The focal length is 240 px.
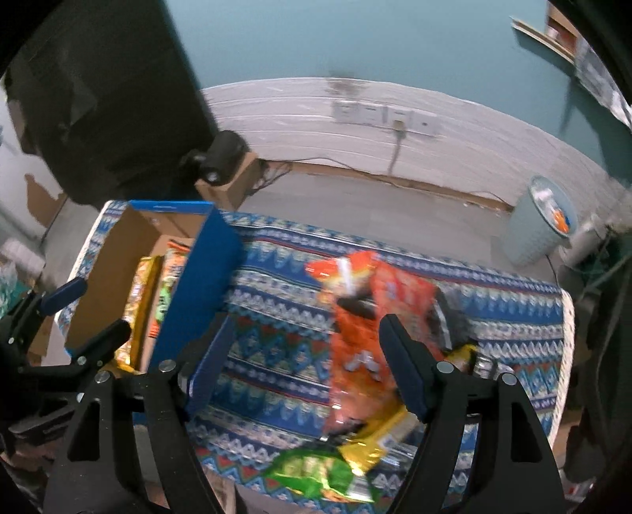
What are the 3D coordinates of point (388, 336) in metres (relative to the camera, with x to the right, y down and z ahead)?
(0.037, 0.036, 0.100)

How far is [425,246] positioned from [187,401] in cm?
83.2

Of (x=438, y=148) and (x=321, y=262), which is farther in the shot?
(x=438, y=148)

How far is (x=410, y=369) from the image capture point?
76mm

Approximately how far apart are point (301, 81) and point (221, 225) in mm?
598

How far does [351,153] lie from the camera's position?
838 mm

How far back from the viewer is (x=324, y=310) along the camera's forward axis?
13.15 inches

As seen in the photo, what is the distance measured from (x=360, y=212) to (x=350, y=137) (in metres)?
0.275

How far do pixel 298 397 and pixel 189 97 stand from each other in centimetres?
95.5

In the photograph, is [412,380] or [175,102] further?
[175,102]

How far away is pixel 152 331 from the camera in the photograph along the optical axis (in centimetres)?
31.7

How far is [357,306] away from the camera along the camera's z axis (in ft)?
0.908

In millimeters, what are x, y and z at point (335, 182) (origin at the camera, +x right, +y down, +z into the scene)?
(115, -293, 929)

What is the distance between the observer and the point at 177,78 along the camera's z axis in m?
0.585

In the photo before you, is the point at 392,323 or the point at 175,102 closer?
the point at 392,323

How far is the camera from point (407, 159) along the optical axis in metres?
0.774

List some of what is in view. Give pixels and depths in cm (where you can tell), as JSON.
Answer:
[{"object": "green bag", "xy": [316, 475]}, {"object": "yellow bag", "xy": [375, 439], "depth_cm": 19.6}]

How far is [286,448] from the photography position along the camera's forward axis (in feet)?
0.806
